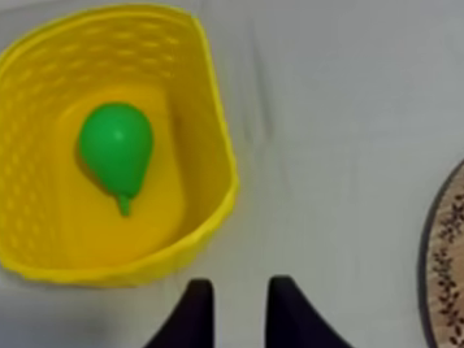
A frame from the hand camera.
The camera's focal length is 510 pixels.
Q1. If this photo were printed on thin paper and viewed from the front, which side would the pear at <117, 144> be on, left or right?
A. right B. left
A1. B. left

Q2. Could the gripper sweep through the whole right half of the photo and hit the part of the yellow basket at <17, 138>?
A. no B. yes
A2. A. no

